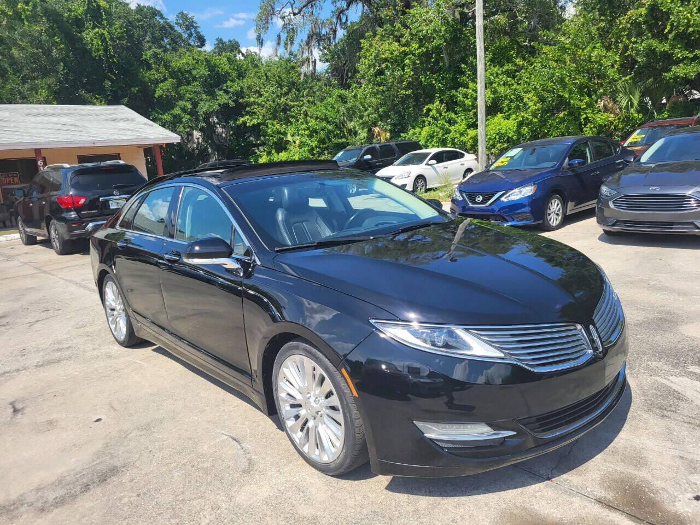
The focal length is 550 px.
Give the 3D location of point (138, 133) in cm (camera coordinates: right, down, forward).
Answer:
(-889, -543, 2317)

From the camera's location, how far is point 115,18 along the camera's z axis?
38750mm

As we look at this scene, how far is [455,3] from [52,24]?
79.4 ft

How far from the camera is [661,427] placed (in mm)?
3145

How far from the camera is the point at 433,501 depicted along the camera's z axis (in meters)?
2.69

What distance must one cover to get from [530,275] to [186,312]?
236 centimetres

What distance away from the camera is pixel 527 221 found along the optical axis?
9.09m

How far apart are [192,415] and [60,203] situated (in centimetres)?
899

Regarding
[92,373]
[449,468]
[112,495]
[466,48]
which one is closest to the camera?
[449,468]

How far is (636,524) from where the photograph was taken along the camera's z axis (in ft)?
7.83

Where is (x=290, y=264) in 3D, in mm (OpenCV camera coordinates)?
(-340, 14, 3139)

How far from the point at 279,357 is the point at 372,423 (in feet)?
2.39

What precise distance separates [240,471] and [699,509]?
2.26 metres

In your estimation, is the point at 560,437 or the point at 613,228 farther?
the point at 613,228

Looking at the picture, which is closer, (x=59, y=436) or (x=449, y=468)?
(x=449, y=468)

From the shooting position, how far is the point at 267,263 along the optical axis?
323 centimetres

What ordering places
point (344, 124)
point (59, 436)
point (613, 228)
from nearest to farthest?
point (59, 436) → point (613, 228) → point (344, 124)

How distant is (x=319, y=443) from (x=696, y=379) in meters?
2.58

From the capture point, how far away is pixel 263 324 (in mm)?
3119

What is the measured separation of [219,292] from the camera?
352cm

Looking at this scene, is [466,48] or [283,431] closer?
[283,431]

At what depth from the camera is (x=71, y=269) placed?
394 inches

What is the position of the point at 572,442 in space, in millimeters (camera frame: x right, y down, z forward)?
(1080, 873, 2684)
